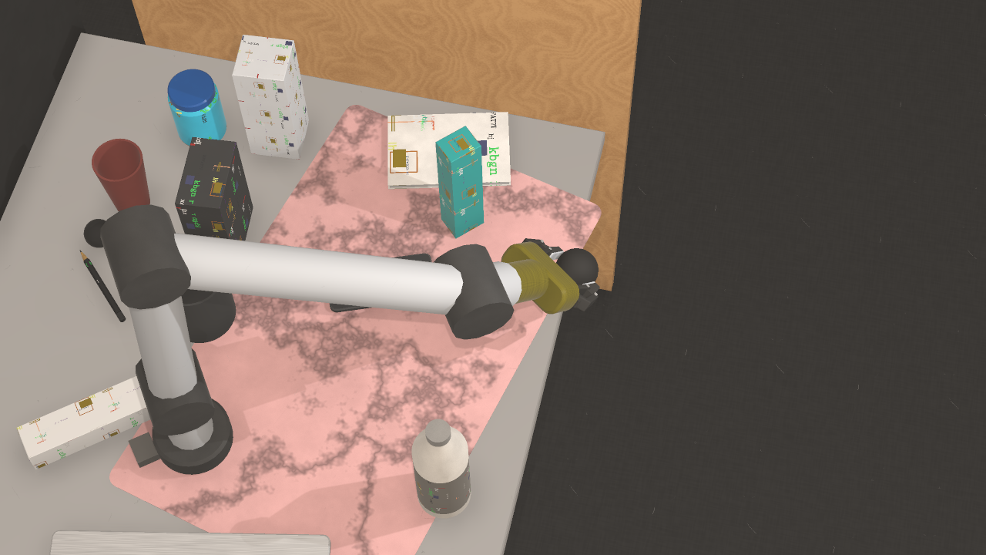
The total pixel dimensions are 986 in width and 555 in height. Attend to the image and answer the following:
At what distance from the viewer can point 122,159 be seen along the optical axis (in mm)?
2397

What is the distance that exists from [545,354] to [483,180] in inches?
10.93

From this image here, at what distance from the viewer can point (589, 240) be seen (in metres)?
3.150

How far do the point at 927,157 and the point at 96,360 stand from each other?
5.902 ft

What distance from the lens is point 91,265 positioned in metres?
2.388

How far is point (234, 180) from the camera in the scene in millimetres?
2307

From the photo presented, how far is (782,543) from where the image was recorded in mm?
3054

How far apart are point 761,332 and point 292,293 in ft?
4.972

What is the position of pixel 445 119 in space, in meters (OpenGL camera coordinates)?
(-0.068, 0.224, -2.492)

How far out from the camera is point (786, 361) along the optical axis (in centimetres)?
322.3

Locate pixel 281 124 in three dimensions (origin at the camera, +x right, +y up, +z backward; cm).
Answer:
(-29.0, 21.0, -240.0)

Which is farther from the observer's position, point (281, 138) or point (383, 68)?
point (383, 68)

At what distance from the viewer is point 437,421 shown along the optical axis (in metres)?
2.063

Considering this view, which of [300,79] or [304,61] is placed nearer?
[300,79]

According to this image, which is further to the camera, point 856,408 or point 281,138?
point 856,408

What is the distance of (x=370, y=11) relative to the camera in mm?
2698

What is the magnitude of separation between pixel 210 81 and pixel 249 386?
1.421 ft
